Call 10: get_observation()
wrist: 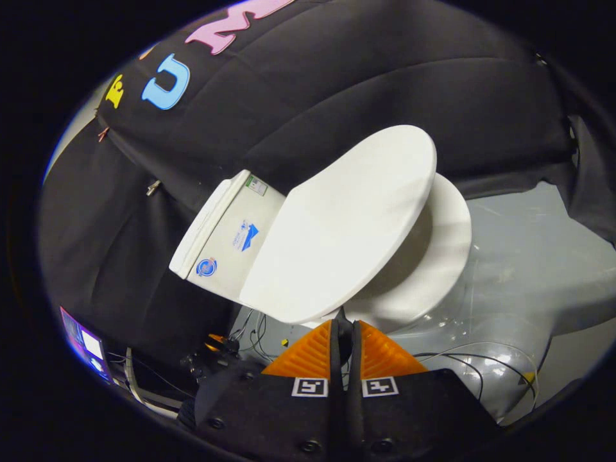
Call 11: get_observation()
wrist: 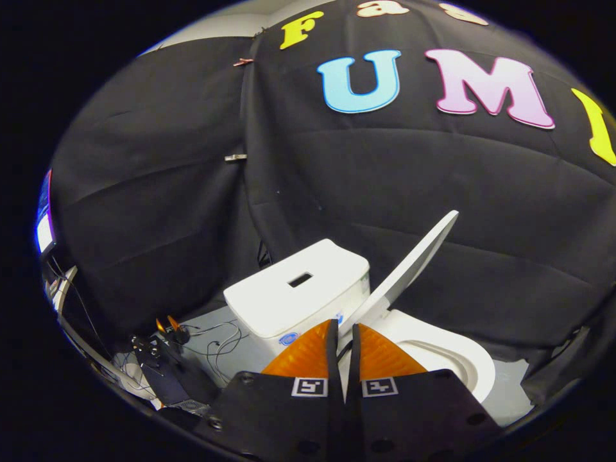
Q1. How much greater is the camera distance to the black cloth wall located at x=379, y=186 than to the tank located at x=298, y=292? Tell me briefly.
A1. Approximately 209 millimetres.

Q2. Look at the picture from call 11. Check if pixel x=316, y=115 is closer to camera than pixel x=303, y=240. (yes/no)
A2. Yes.

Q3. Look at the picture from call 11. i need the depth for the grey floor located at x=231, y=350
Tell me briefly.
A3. Close to 955 millimetres.

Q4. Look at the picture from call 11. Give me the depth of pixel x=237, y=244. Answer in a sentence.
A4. It's 1248 millimetres away.

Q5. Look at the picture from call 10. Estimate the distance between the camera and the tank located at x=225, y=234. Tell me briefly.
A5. 506 millimetres from the camera.

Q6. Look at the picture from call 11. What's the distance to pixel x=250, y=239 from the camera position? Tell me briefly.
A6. 1306 millimetres or so.

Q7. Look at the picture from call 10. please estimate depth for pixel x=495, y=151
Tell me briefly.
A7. About 399 millimetres.

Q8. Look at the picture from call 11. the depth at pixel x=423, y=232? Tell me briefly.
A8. Around 611 millimetres.

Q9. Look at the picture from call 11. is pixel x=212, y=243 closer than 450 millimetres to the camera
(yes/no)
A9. No.

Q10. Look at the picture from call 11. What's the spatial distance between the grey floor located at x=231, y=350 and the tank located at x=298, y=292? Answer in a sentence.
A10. My estimate is 888 millimetres.

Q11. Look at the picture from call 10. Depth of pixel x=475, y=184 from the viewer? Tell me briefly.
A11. 530 millimetres or so.

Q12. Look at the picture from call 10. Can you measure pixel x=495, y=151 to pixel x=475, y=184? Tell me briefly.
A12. Around 165 millimetres.

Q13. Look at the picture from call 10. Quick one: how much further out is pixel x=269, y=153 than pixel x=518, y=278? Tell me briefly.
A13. Roughly 431 millimetres.

